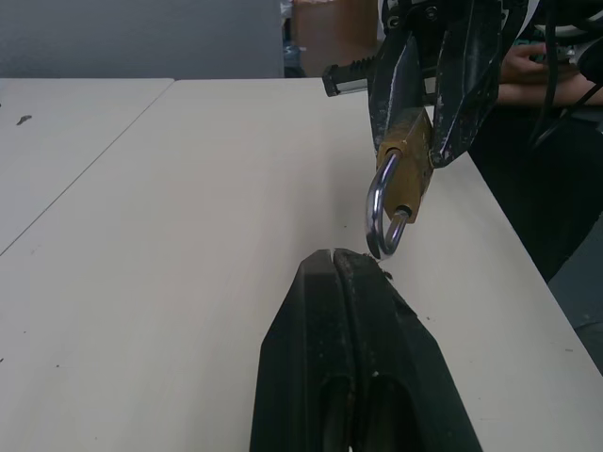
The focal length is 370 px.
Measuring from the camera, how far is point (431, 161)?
0.365ft

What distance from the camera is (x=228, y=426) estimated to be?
0.17 meters

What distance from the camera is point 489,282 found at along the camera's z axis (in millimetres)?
237

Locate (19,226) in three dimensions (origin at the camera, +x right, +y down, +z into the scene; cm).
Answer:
(-22.0, -0.1, 28.6)

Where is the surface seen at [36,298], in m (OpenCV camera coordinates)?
(-0.166, 0.044, 0.230)

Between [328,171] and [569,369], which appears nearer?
[569,369]

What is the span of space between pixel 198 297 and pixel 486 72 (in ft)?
0.62

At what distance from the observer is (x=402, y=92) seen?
0.382 feet

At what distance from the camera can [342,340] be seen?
0.06 meters

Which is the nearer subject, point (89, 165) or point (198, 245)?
point (198, 245)

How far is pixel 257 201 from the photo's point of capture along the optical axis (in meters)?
0.30

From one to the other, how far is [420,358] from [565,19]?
0.28 m

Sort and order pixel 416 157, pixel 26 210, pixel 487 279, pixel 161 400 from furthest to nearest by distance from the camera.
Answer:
pixel 26 210 → pixel 487 279 → pixel 161 400 → pixel 416 157

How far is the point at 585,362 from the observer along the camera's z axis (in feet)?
0.64

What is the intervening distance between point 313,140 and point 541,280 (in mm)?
238

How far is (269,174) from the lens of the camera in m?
0.34

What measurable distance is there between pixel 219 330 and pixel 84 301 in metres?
0.09

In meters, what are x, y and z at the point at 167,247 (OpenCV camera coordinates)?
(-0.095, 0.014, 0.263)

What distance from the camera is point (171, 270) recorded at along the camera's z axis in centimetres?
24.5

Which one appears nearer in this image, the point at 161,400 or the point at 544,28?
the point at 161,400

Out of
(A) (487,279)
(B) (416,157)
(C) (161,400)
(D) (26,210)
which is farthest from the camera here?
(D) (26,210)

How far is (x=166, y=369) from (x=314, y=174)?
20.3cm

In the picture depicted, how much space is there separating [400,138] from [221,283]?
0.549 feet
